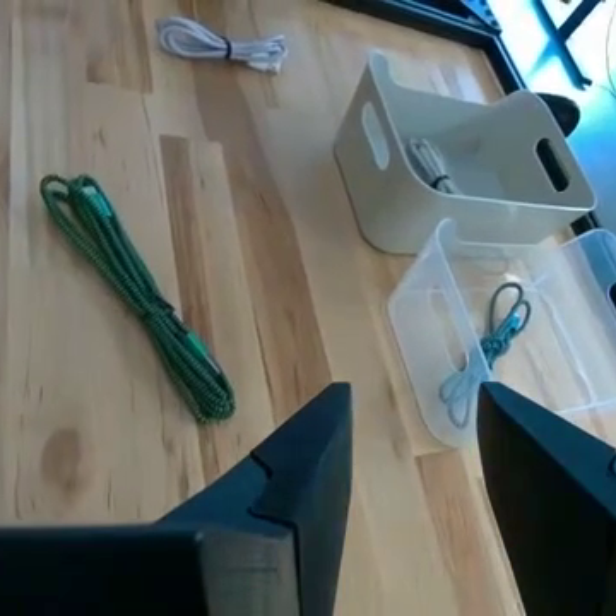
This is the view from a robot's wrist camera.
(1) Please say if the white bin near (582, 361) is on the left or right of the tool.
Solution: Right
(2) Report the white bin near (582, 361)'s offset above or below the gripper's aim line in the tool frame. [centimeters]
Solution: 15.4 cm down
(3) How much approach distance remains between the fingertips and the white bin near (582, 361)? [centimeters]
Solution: Roughly 33.8 cm
